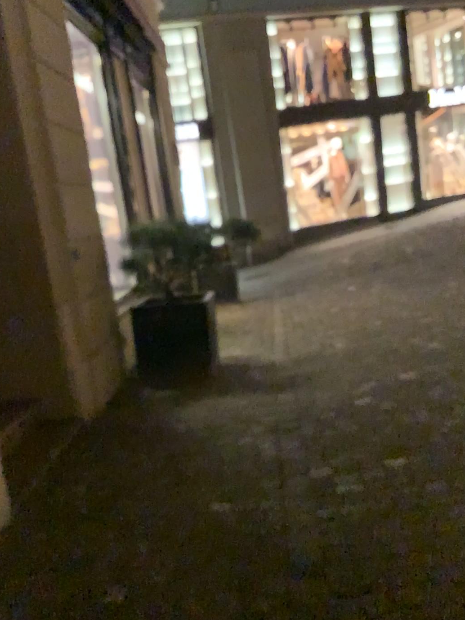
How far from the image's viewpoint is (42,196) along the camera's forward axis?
453 cm

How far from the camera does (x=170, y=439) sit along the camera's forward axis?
13.2ft

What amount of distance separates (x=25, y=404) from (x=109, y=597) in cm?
233

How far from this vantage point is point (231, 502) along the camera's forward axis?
3.07 metres

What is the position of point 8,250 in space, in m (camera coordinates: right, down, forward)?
(-1.38, -0.37, 4.46)

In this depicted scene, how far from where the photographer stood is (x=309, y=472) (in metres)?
3.29

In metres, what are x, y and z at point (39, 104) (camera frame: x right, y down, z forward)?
(-1.22, -1.29, 4.58)

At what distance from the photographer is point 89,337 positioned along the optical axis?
16.0ft

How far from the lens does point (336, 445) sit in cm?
358

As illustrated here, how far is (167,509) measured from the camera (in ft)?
10.0

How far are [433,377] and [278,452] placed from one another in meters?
1.28

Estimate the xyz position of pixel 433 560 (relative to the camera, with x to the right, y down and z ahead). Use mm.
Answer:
(659, 820, 2384)

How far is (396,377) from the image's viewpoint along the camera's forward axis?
454 centimetres

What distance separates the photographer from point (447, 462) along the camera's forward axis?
123 inches
